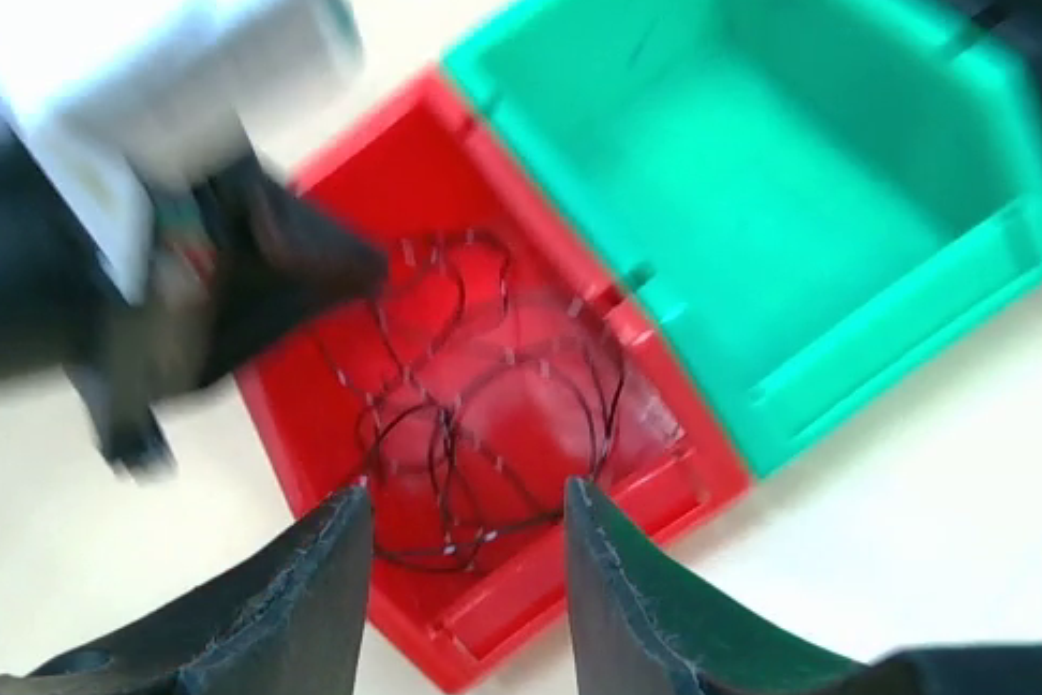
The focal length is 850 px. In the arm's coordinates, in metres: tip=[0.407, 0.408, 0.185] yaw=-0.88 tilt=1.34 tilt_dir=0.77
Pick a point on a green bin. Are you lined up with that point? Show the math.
Green bin: pixel (798, 157)
Going straight down, the gripper lands at: (634, 644)
Error right in the image ~ 0.081 m
Error up in the image ~ 0.176 m
Image right, in the arm's axes = (cos(yaw), sin(yaw)) = (cos(-0.88), sin(-0.88)) = (0.637, -0.771)
Image up, in the arm's axes = (-sin(yaw), cos(yaw)) = (0.771, 0.637)
Move = error right * image right + error up * image up = 0.081 * (0.637, -0.771) + 0.176 * (0.771, 0.637) = (0.187, 0.050) m
Target = tip + move = (0.407, 0.408) + (0.187, 0.050) = (0.594, 0.458) m
Distance to move = sqrt(0.187**2 + 0.050**2) = 0.194 m
Lined up (within 0.02 m)? 0.194 >= 0.02, so no
